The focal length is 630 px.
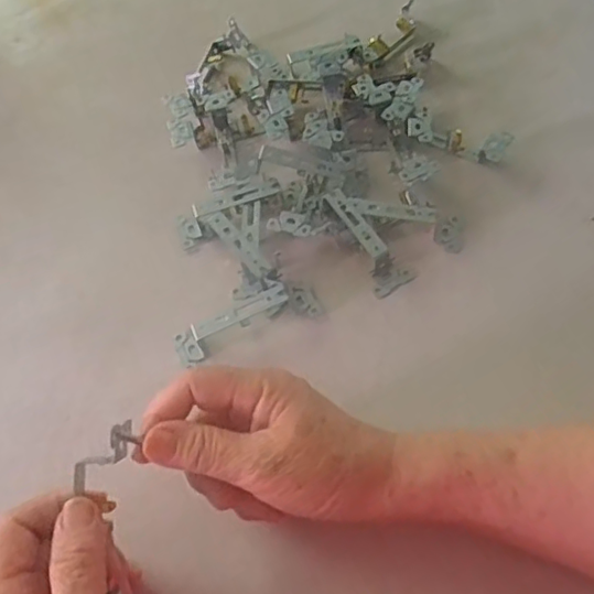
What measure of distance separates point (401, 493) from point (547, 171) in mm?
290

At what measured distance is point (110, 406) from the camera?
454 mm

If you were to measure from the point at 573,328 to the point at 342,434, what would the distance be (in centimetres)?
19.5

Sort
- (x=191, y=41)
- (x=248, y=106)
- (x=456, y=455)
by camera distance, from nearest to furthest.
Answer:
(x=456, y=455), (x=248, y=106), (x=191, y=41)

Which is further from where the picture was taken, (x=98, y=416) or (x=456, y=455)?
(x=98, y=416)

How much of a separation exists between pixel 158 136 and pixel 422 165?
0.769ft

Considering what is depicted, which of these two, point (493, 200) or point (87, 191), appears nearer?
point (493, 200)

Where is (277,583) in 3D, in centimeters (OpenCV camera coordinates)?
(-1.0, 16.1, 38.4)

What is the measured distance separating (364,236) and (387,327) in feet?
0.23

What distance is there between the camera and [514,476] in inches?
13.13

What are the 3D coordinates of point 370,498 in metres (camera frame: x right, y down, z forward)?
(0.039, 0.102, 0.336)

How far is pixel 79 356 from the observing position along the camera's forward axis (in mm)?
476

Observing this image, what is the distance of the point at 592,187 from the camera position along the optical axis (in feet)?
1.57

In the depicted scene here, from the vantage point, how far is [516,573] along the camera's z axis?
0.37 metres

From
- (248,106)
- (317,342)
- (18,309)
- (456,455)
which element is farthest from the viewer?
(248,106)

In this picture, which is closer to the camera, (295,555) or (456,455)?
(456,455)

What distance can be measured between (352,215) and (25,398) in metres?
0.26

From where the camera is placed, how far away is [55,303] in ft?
1.64

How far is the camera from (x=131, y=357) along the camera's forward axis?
47.0 cm

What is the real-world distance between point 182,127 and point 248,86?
88 mm

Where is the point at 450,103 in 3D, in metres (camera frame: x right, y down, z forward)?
(0.138, -0.174, 0.546)

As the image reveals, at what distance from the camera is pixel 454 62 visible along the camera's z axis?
1.829 ft

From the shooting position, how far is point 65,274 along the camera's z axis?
0.51 m
